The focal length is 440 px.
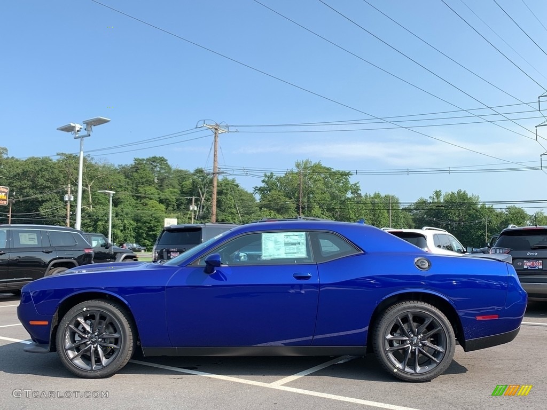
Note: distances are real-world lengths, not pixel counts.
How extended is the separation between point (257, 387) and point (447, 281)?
208cm

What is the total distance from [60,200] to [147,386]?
74.4 m

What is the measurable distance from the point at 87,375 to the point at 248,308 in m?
1.71

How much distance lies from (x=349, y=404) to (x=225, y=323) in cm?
134

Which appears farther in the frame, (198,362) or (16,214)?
(16,214)

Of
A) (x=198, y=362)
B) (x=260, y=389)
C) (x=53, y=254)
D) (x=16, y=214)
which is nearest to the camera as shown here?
(x=260, y=389)

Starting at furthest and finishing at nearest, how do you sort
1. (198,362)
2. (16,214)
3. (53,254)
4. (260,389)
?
(16,214) → (53,254) → (198,362) → (260,389)

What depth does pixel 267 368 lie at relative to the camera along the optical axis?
15.5ft

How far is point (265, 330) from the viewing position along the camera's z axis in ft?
14.0

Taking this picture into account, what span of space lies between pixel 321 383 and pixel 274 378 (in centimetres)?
47

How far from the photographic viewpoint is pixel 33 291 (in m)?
4.48

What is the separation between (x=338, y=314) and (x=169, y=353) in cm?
171

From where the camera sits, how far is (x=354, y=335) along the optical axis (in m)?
4.30

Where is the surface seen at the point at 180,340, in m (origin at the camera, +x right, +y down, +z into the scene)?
(-0.91, 1.33, 4.30)

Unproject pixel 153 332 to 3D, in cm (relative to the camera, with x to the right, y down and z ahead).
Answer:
(-117, 125, 430)

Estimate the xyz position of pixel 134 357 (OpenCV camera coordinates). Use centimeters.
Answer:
(-161, 177, 509)

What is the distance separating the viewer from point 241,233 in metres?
4.58

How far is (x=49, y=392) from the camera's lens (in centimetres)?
397

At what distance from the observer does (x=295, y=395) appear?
3895mm

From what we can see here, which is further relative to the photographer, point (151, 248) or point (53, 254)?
point (151, 248)

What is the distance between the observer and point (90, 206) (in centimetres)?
7219

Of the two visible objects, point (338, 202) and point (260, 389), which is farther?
point (338, 202)

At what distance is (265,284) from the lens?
4.24 meters
